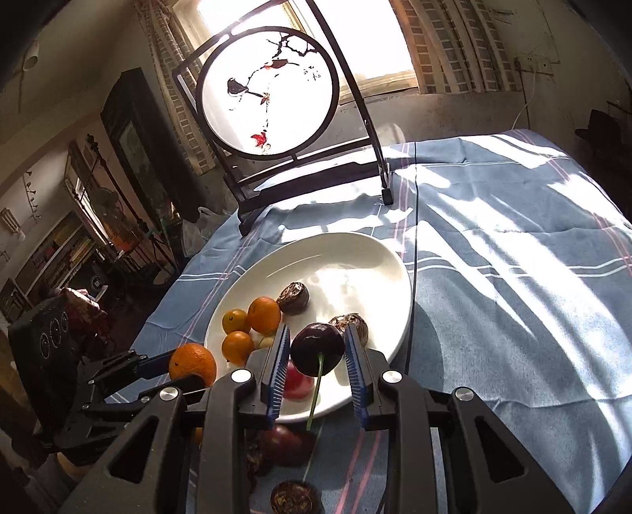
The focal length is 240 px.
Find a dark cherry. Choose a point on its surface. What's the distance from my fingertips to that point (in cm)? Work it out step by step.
Where the fingertips would meet: pixel (319, 336), depth ≈ 12.9 cm
Dark cherry: pixel (318, 348), depth ≈ 11.8 cm
Ahead = object depth − fingertip depth = 11.8 − 12.9 = -1.1 cm
Right of the fingertips ≈ -0.1 cm
Down from the fingertips ≈ 0.3 cm
Distance = √(ahead² + right² + down²) = √((-1.1)² + (-0.1)² + 0.3²) = 1.1 cm
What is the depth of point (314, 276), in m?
0.332
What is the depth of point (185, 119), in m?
0.961
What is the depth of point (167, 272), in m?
2.183
